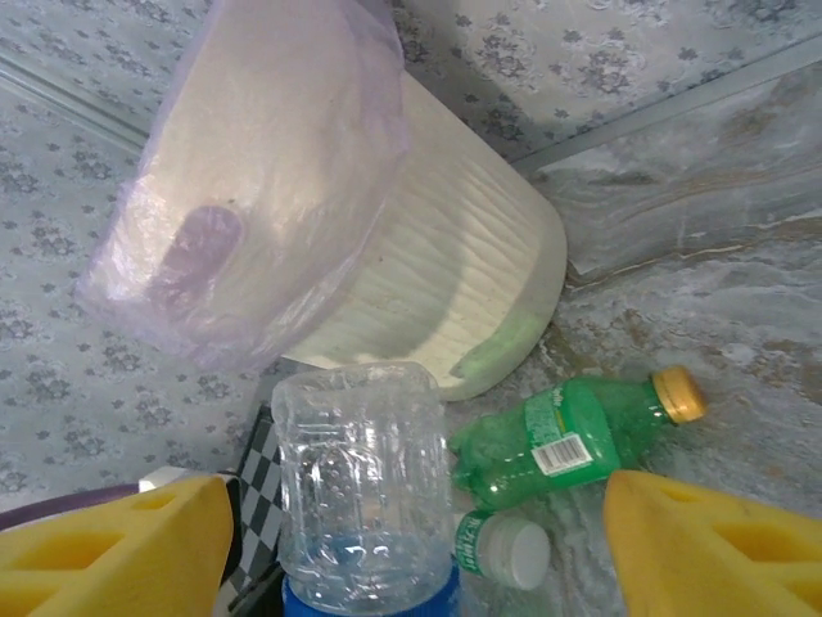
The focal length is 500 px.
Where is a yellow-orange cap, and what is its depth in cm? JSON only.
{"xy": [677, 391], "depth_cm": 26.9}
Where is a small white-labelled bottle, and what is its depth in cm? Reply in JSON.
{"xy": [501, 546], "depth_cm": 30.5}
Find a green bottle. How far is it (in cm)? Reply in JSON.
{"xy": [583, 429], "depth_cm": 28.2}
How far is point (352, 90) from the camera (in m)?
0.266
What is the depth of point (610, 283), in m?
0.371
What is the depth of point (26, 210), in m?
0.619
